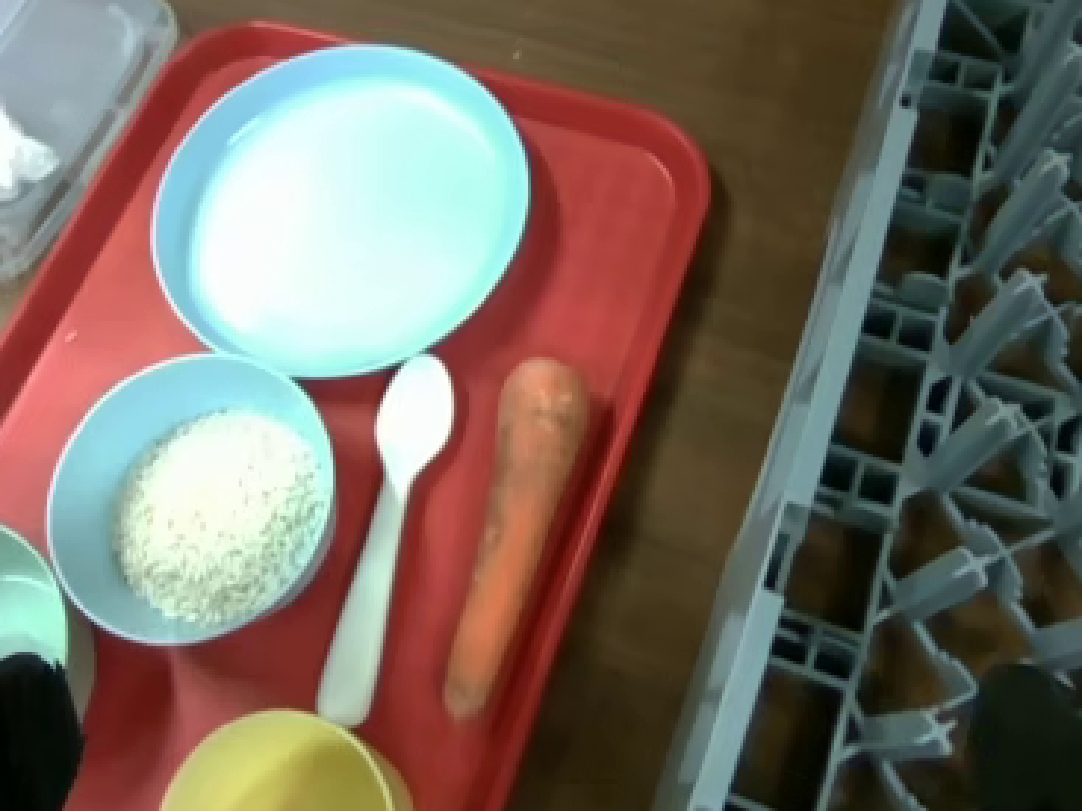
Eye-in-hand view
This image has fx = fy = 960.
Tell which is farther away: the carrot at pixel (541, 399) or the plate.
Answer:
the plate
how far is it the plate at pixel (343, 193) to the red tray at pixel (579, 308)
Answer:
13.5 cm
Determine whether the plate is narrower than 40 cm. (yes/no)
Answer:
yes
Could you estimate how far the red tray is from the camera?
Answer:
44.4 cm
